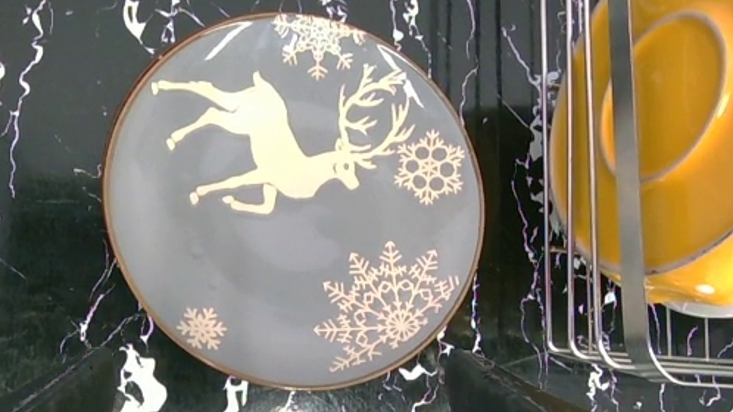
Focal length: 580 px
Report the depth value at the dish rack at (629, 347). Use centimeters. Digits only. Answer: 26.4
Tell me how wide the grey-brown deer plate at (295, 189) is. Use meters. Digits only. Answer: 0.212
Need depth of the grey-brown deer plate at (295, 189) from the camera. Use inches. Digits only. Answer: 13.0
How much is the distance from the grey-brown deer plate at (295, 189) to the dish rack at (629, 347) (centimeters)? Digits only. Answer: 18.9
